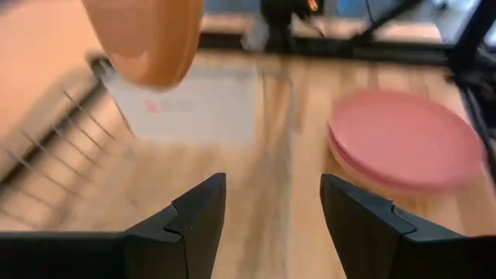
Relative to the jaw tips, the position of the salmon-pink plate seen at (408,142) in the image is higher.
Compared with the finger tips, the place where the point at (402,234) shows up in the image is lower.
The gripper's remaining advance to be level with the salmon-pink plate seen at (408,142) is 240 mm.
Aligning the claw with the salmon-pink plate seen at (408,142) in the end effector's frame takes 216 mm to the right and 68 mm down.
